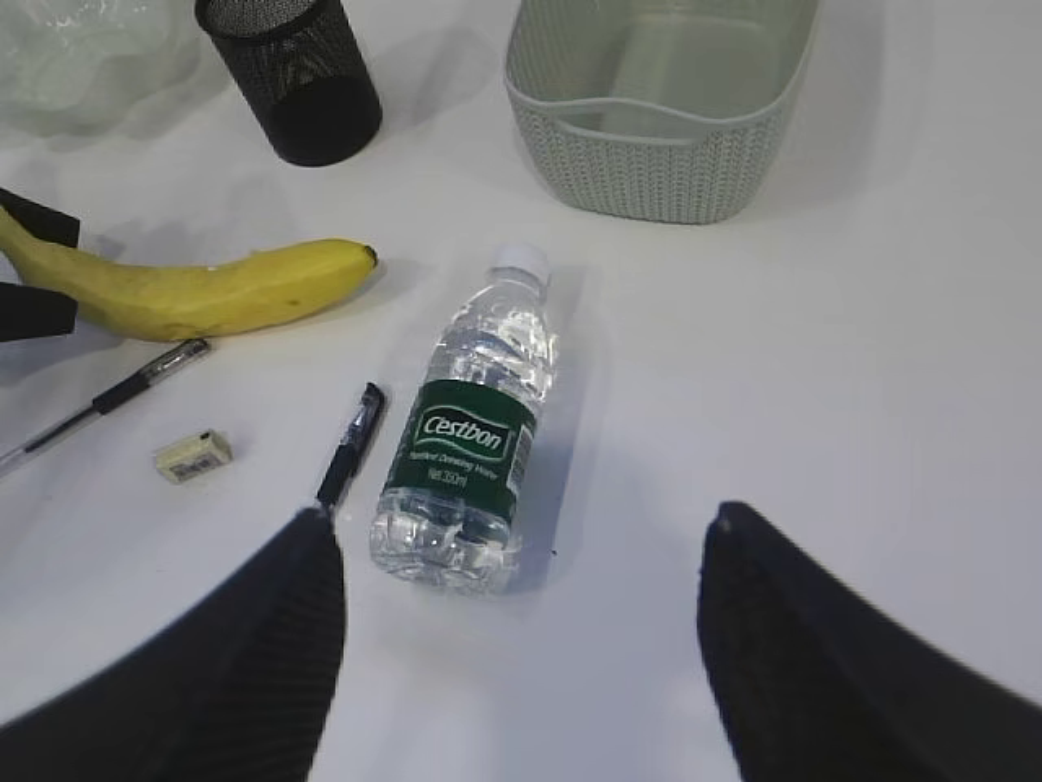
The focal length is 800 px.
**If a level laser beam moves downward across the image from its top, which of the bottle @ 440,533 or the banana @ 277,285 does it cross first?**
The banana.

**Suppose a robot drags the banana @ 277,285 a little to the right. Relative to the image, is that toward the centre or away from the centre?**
Toward the centre.

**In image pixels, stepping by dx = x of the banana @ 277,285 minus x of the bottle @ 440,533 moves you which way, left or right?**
Left.

